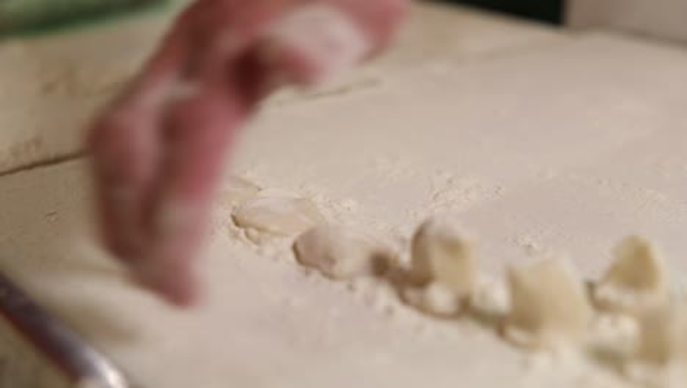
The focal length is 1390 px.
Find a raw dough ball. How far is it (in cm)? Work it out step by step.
Location: (342, 252)
Edges: (294, 244), (395, 259)
Size in the image = √((395 - 294)² + (259 - 244)²) = 102 px
Physical size ≈ 3.3 cm
Depth = focal length · physical size / size in the image = 1390 · 3.3 / 102 = 45.0 cm
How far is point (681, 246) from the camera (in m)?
0.473
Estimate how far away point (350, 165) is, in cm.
54.6
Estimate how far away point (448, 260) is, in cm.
42.1
